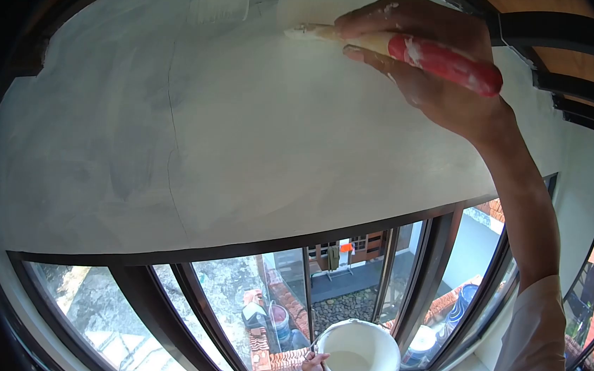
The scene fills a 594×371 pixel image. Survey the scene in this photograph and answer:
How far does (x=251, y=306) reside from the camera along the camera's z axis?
231.9 centimetres

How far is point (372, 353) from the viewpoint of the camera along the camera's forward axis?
1.640ft

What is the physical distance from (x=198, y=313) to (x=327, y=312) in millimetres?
7127

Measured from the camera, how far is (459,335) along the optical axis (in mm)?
965

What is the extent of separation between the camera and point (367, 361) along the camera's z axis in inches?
19.66

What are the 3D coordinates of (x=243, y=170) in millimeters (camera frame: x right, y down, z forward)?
(-62, -17, 245)

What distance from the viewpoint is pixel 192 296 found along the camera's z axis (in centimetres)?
44.0

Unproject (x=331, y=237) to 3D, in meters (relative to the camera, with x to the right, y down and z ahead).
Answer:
(0.058, 0.087, 0.358)

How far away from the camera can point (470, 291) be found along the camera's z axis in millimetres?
1392

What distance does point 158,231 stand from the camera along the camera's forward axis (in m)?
0.246

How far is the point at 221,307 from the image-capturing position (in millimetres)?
2803

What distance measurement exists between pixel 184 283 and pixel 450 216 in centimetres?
64.8

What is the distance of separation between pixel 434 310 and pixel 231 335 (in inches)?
110.87

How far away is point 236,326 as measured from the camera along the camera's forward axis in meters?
2.436

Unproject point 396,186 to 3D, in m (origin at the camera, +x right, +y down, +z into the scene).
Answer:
(0.144, 0.001, 0.294)
